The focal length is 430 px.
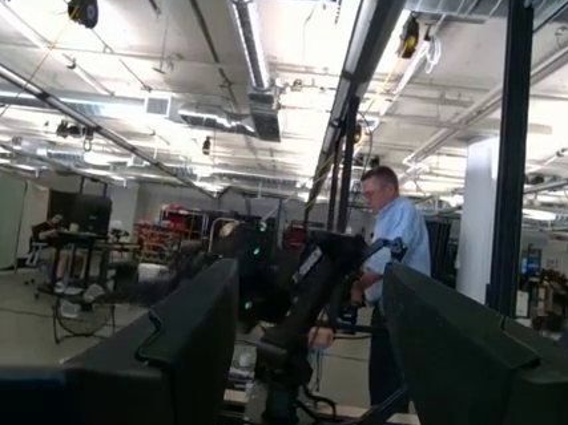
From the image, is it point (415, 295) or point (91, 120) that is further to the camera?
point (91, 120)

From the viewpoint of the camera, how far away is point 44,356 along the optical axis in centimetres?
329.0

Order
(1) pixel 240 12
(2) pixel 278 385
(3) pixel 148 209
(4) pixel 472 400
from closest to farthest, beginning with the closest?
(4) pixel 472 400
(2) pixel 278 385
(1) pixel 240 12
(3) pixel 148 209

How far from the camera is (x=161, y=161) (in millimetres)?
5302

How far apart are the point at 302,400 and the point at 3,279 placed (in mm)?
5637

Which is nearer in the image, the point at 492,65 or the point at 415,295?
the point at 415,295

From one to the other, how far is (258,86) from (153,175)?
2038 mm

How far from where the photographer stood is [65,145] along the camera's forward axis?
206.89 inches

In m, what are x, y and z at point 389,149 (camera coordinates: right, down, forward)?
(1.269, -0.765, 5.219)

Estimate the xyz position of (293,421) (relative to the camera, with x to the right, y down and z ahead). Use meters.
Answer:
(0.016, 0.363, 0.749)

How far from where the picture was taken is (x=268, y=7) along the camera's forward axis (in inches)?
120.94

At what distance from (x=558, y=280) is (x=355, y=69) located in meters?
3.807

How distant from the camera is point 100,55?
4097 mm

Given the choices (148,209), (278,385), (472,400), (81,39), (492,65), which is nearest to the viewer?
(472,400)

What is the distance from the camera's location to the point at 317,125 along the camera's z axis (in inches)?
192.10

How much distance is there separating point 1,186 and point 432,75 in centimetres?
490.3

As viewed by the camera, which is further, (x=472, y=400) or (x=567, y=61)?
(x=567, y=61)

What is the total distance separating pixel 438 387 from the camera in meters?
0.080

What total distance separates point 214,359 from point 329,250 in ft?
2.488

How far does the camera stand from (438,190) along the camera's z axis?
5.231m

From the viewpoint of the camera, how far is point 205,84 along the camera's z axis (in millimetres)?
4450

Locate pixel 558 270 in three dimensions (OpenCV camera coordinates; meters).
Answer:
(3.036, 0.640, 4.779)

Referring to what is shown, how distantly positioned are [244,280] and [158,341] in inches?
23.57
